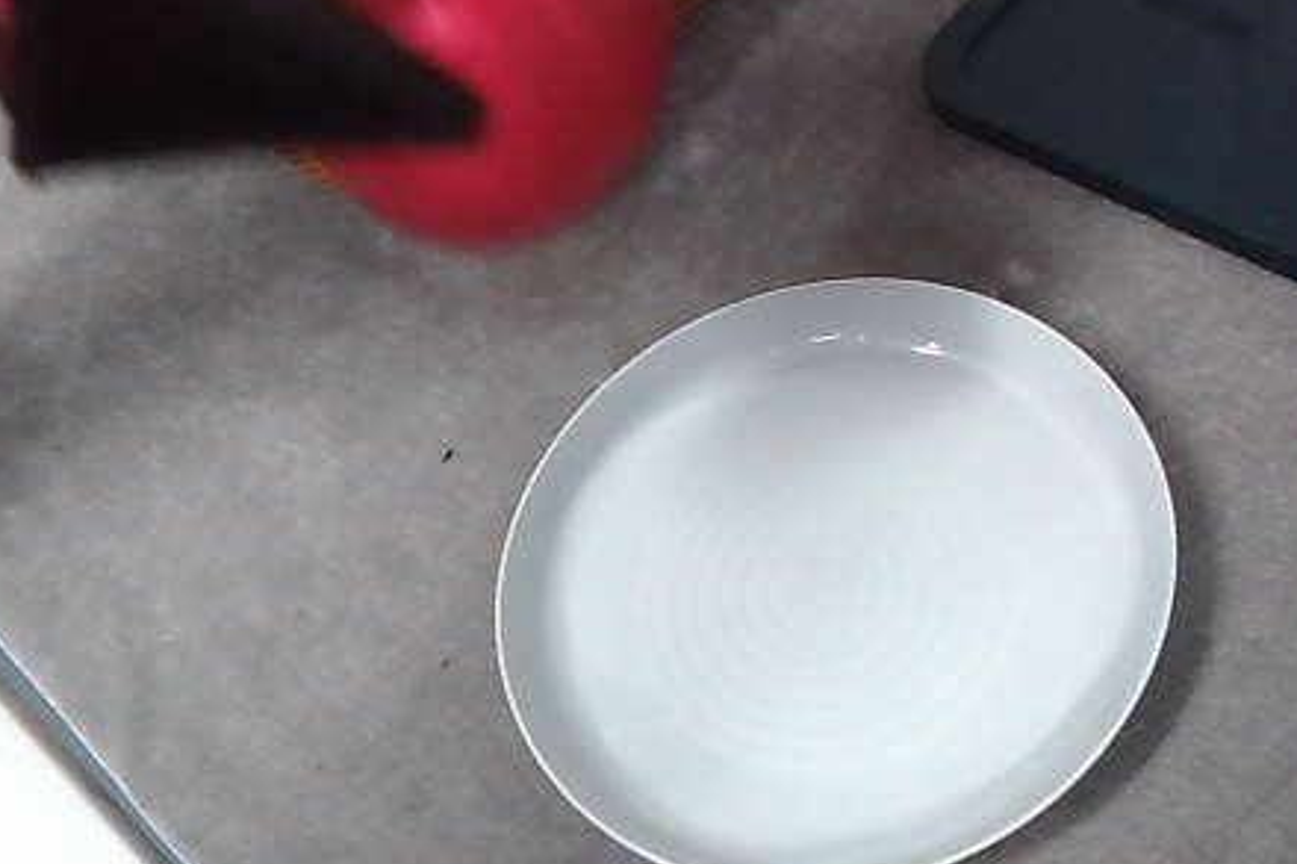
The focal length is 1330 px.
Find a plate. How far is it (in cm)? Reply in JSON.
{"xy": [838, 585], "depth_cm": 37.4}
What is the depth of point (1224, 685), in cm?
33.1
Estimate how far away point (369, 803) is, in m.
0.401
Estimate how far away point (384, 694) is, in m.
0.415
